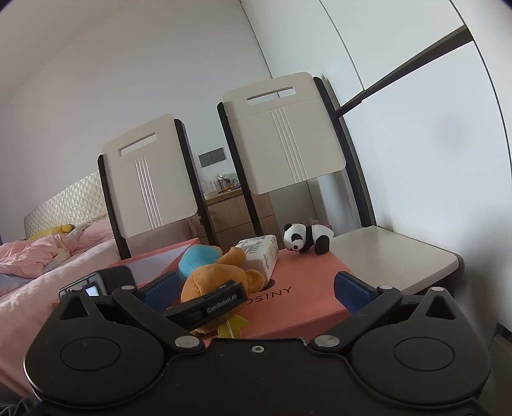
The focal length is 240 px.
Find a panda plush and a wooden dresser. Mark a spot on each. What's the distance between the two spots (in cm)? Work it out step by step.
Panda plush: at (301, 237), depth: about 49.5 cm
Wooden dresser: at (228, 210), depth: about 115.3 cm
Gap in the image plane: about 24.7 cm
Depth gap = 115.3 - 49.5 = 65.8 cm
Distance = sqrt(gap in the image plane^2 + depth gap^2) = sqrt(24.7^2 + 65.8^2) = 70.3 cm
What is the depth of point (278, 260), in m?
0.524
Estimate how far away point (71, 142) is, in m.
1.475
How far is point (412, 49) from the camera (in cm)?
26.3
